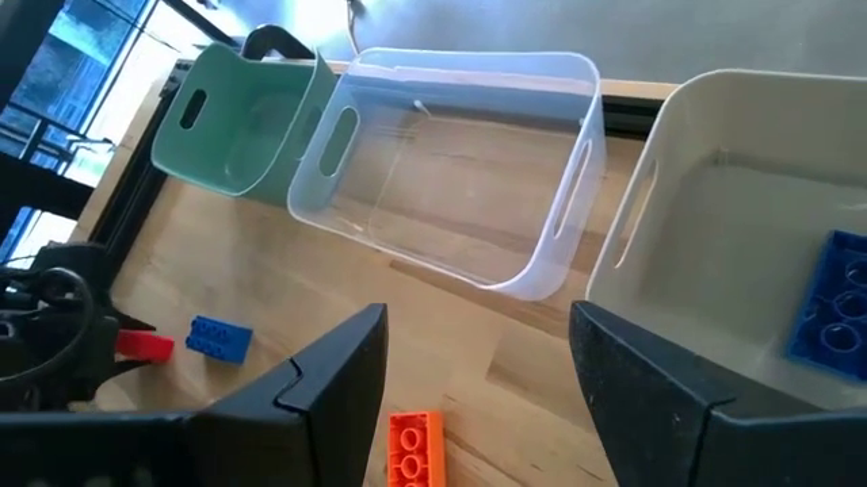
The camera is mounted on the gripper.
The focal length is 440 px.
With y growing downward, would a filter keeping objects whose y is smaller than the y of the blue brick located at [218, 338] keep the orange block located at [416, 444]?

no

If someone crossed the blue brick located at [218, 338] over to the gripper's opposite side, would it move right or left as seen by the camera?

right

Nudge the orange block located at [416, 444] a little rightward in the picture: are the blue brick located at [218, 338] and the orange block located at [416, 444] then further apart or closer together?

further apart

